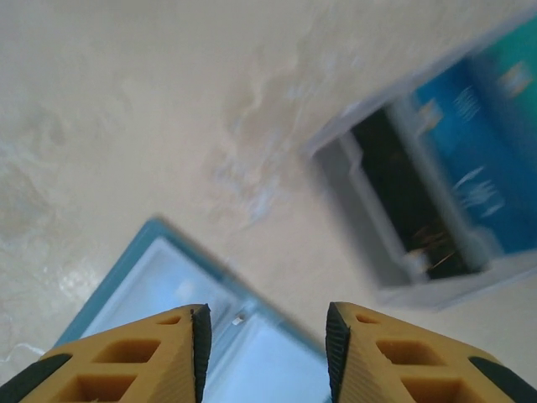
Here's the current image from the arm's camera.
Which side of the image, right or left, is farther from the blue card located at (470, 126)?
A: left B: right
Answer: A
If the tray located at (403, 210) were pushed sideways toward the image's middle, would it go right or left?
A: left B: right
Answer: A
